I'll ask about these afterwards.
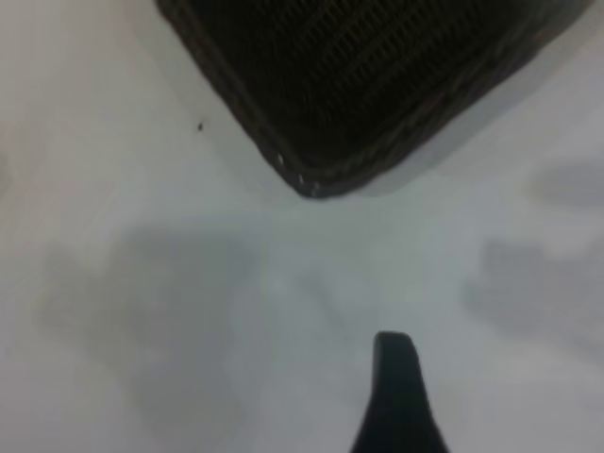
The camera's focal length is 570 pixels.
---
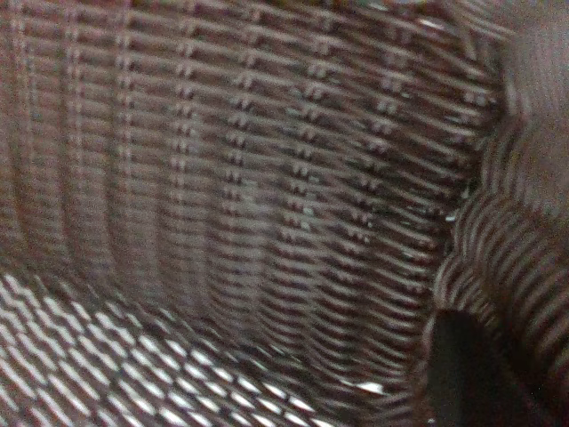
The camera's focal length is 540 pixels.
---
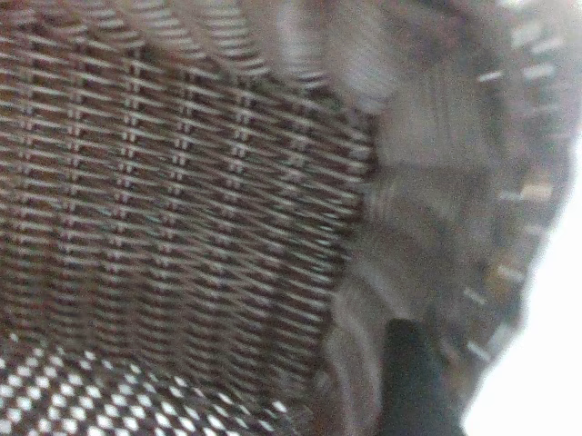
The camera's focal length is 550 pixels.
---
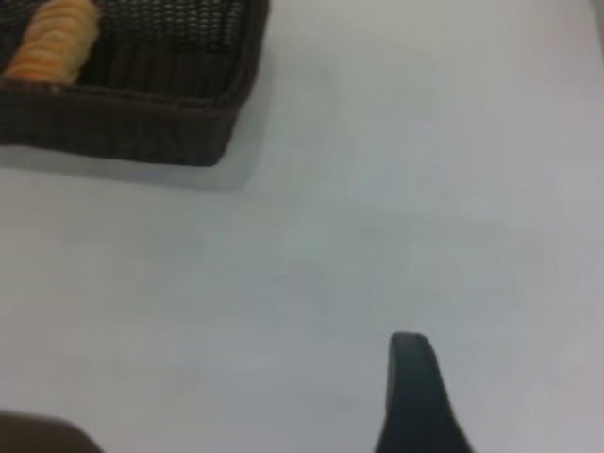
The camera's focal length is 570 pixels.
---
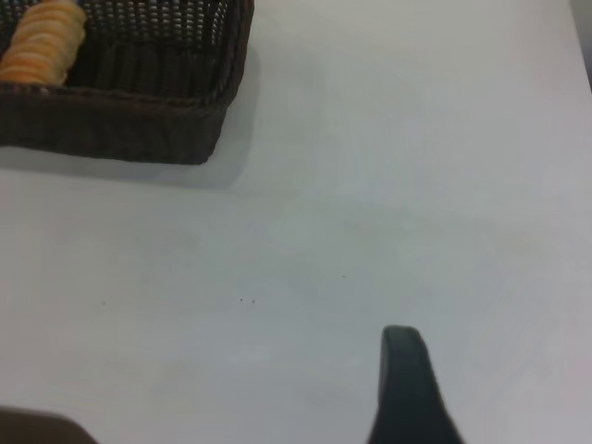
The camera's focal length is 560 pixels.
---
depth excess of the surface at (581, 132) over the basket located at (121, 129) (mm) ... 125
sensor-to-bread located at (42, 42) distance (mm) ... 462
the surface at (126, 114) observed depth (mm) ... 425
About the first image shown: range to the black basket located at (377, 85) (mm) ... 377
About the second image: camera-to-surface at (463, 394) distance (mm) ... 92
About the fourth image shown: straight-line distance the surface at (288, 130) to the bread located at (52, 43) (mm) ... 214
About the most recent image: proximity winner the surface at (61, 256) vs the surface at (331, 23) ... surface at (61, 256)
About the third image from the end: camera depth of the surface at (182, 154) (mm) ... 223
